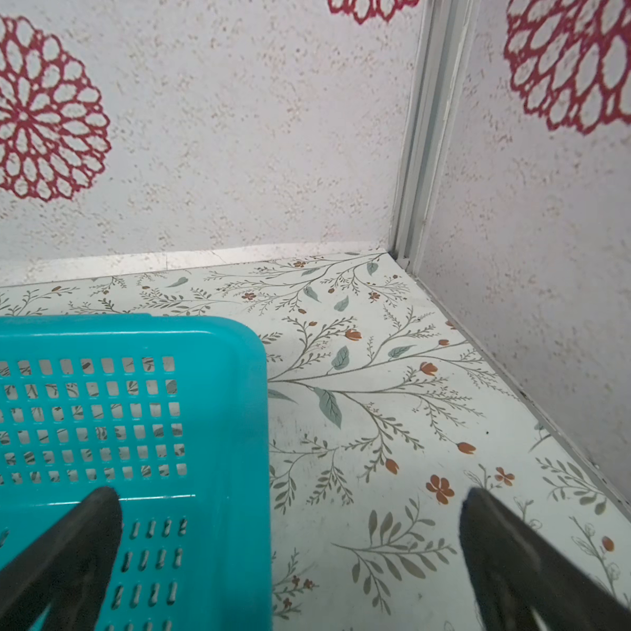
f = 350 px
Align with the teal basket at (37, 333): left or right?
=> left
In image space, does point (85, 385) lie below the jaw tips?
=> no
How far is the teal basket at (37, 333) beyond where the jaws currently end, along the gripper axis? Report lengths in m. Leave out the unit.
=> 0.089
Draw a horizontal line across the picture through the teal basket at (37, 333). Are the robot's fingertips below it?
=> yes
